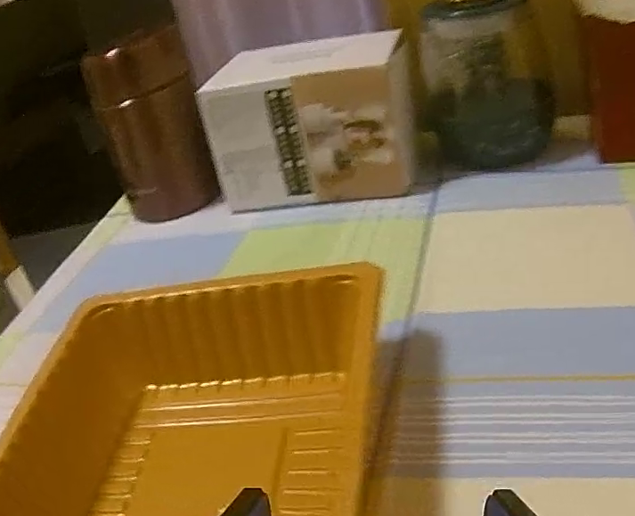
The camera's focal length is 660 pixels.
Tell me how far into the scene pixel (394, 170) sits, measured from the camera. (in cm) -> 60.9
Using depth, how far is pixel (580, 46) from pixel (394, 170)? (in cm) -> 22.1
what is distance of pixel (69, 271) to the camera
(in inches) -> 26.0
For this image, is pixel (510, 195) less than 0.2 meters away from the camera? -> No.
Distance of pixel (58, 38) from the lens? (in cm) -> 85.4
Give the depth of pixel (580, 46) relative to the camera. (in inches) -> 23.1
